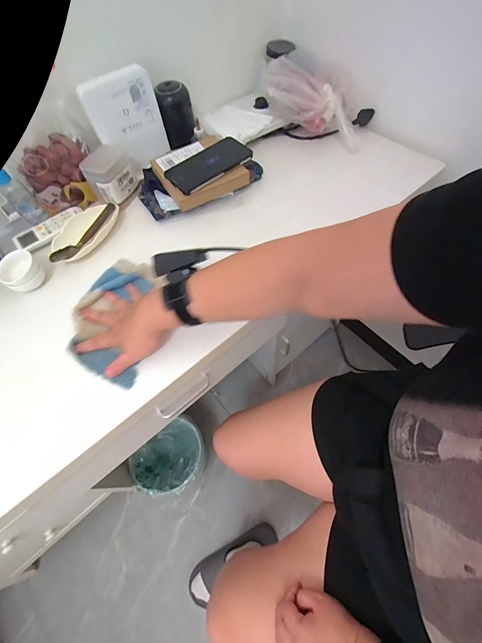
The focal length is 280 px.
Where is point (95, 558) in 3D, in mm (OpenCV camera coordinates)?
(-472, 768, 908)

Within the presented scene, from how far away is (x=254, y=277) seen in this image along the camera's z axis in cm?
30.3

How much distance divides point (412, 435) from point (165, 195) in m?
0.539

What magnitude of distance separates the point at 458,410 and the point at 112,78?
654 mm

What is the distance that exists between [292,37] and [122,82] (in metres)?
0.436

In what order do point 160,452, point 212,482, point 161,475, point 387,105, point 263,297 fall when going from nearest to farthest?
point 263,297, point 387,105, point 161,475, point 160,452, point 212,482

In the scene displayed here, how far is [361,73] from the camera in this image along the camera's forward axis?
1.839ft

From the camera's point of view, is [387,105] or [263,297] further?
[387,105]

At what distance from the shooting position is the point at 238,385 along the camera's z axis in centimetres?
112.3

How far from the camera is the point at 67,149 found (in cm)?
49.1

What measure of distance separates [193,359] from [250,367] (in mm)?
763

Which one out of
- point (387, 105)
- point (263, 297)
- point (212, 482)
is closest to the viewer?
point (263, 297)

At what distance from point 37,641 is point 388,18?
1615mm

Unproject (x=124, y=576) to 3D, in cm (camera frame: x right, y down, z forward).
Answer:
(-37.0, 80.8, 89.0)

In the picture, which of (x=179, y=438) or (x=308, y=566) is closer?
(x=308, y=566)

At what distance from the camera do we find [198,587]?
819mm

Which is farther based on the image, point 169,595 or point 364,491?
point 169,595

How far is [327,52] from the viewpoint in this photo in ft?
1.947

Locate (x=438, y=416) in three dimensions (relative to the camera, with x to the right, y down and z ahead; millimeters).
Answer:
(153, 74, 218)

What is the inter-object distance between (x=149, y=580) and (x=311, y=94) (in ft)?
4.495

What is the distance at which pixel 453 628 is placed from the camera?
19.4 cm

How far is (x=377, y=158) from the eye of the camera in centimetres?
61.0

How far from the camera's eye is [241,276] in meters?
0.308
